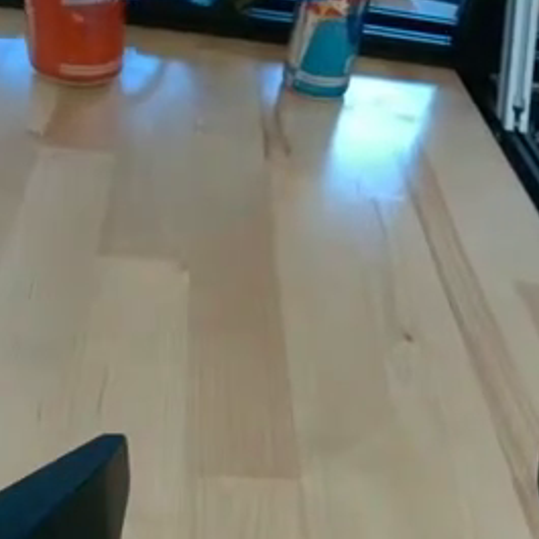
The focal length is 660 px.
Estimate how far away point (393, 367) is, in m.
0.321
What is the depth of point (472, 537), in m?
0.263
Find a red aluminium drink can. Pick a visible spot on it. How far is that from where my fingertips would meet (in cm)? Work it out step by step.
Where the fingertips would meet: at (319, 462), depth ≈ 11.0 cm
Red aluminium drink can: at (55, 31), depth ≈ 43.8 cm
Forward = object depth − fingertip depth = 43.8 − 11.0 = 32.8 cm
Right of the fingertips ≈ -14.6 cm
Down from the fingertips ≈ -23.1 cm
Distance = √(forward² + right² + down²) = √(32.8² + (-14.6)² + (-23.1)²) = 42.7 cm
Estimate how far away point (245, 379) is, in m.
0.301
